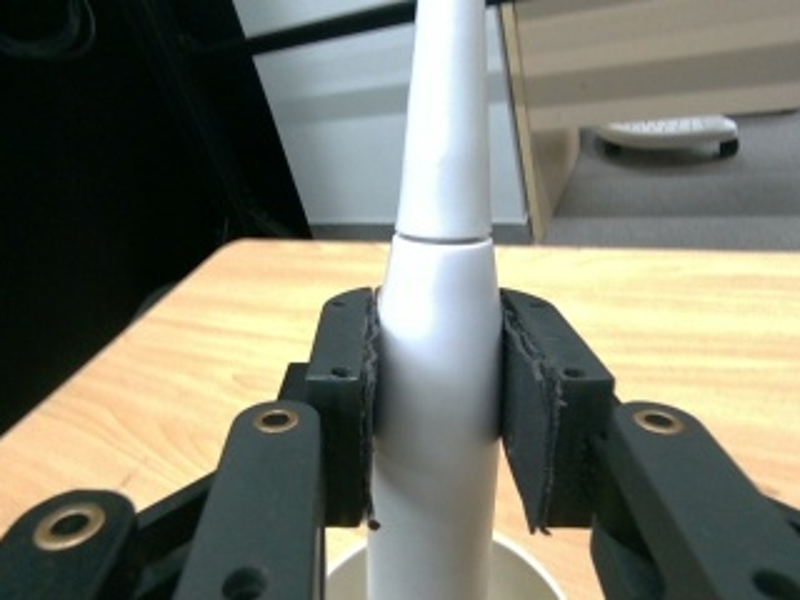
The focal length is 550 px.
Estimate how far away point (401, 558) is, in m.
0.099
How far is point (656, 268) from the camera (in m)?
0.372
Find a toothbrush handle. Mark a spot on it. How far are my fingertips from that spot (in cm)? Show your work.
Where the fingertips would meet: pixel (429, 331), depth ≈ 11.2 cm
Toothbrush handle: pixel (438, 348), depth ≈ 8.8 cm
Forward = object depth - fingertip depth = 8.8 - 11.2 = -2.4 cm
Right of the fingertips ≈ 0.0 cm
Down from the fingertips ≈ 0.1 cm
Distance = sqrt(forward^2 + right^2 + down^2) = sqrt((-2.4)^2 + 0.0^2 + 0.1^2) = 2.4 cm
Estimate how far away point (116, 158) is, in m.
1.316
